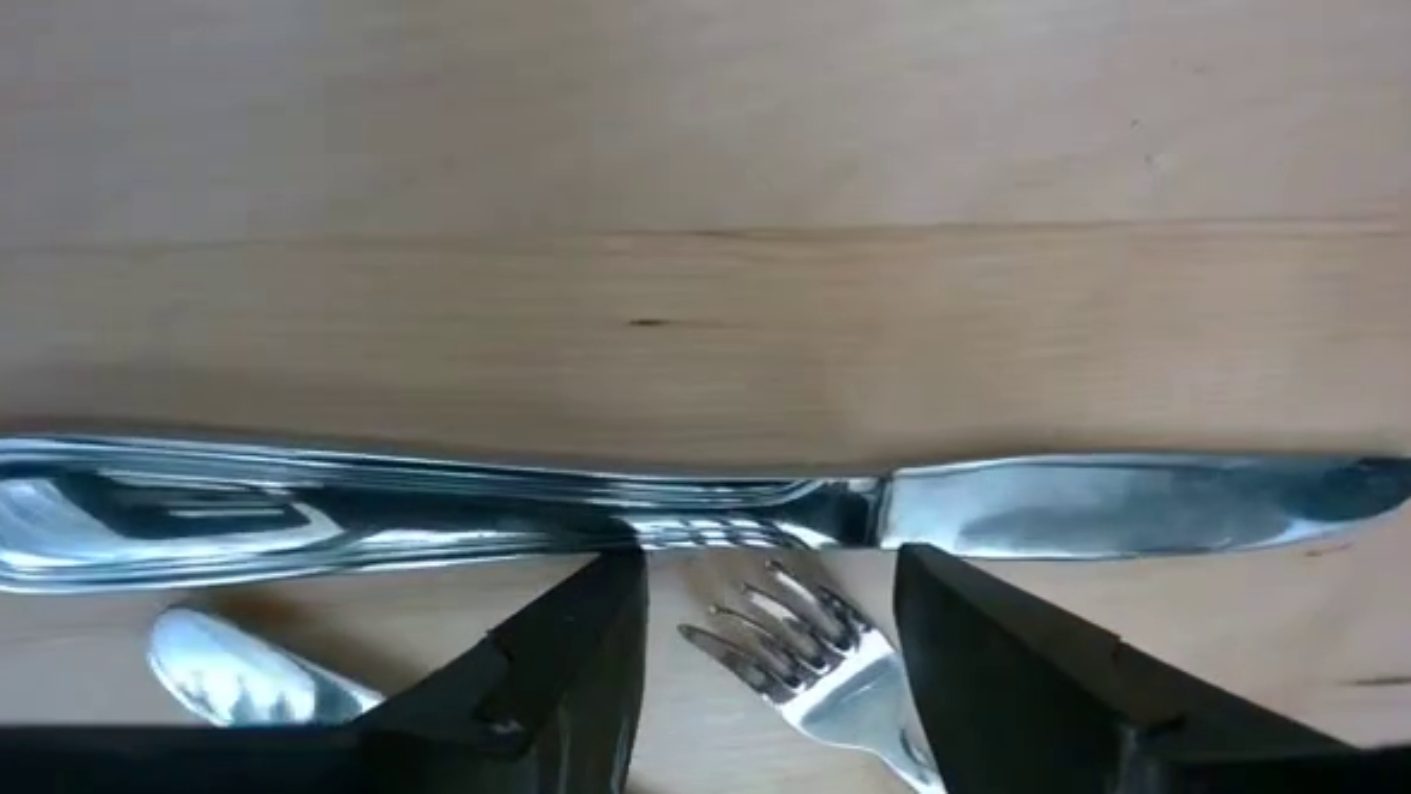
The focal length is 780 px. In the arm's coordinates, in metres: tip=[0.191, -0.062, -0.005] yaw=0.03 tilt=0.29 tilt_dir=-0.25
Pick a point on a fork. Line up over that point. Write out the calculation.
Fork: pixel (802, 660)
Going straight down, the gripper lands at: (740, 562)
Gap right in the image: about 0.010 m
Gap up in the image: about -0.018 m
Image right, in the arm's axes = (cos(yaw), sin(yaw)) = (cos(0.03), sin(0.03)) = (1.000, 0.030)
Image up, in the arm's axes = (-sin(yaw), cos(yaw)) = (-0.030, 1.000)
Move = gap right * image right + gap up * image up = 0.010 * (1.000, 0.030) + (-0.018) * (-0.030, 1.000) = (0.011, -0.018) m
New position = tip + move = (0.191, -0.062) + (0.011, -0.018) = (0.202, -0.080) m
Length of the move = sqrt(0.011^2 + (-0.018)^2) = 0.021 m
Already lined up (within 0.02 m)? 0.021 >= 0.02, so no
